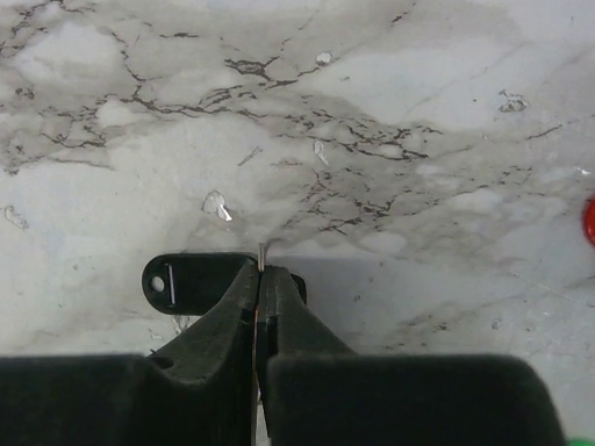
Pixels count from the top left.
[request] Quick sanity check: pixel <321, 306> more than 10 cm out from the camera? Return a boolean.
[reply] True
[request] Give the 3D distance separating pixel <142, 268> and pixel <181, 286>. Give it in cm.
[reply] 1.8 cm.
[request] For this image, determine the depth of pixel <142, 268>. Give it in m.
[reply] 0.167 m.
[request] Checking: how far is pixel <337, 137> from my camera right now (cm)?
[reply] 14.6 cm.
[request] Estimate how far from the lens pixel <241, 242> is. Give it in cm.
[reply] 15.7 cm.
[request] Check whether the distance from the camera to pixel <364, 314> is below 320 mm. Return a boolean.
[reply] True
